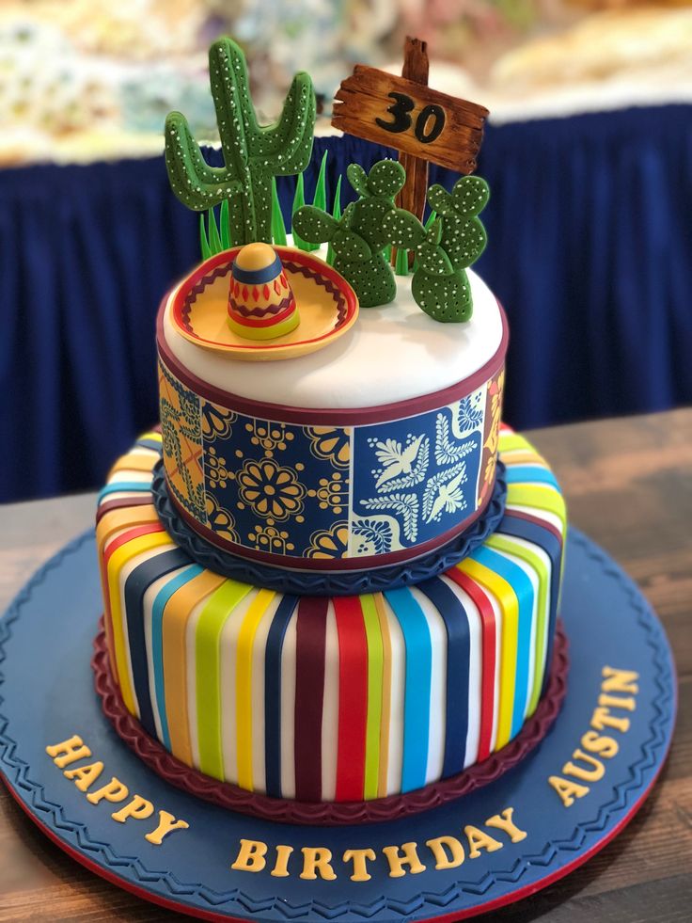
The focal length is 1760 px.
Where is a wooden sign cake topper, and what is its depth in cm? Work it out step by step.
Position in the image: (411, 119)
Edges: (351, 76), (475, 168)
Size in pixels = sqrt((475 - 351)^2 + (168 - 76)^2) = 154 px
Actual size ≈ 7.9 cm
Depth = focal length * actual size / size in pixels = 1760 * 7.9 / 154 = 90.3 cm
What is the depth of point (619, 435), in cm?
124.0
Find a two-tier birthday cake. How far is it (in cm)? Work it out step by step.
Position in the image: (328, 502)
Edges: (300, 79), (334, 819)
Size in pixels = sqrt((334 - 300)^2 + (819 - 79)^2) = 741 px
Actual size ≈ 38.2 cm
Depth = focal length * actual size / size in pixels = 1760 * 38.2 / 741 = 90.7 cm
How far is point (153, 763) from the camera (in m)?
0.959
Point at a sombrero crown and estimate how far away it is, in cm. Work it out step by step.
Position in the image: (260, 294)
Edges: (253, 244), (267, 339)
Size in pixels = sqrt((267 - 253)^2 + (339 - 244)^2) = 96 px
Actual size ≈ 4.7 cm
Depth = focal length * actual size / size in pixels = 1760 * 4.7 / 96 = 86.2 cm
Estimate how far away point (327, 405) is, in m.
0.858
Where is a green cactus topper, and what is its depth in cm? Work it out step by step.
Position in the image: (241, 147)
Edges: (231, 245), (241, 51)
Size in pixels = sqrt((241 - 231)^2 + (245 - 51)^2) = 194 px
Actual size ≈ 9.9 cm
Depth = focal length * actual size / size in pixels = 1760 * 9.9 / 194 = 89.8 cm
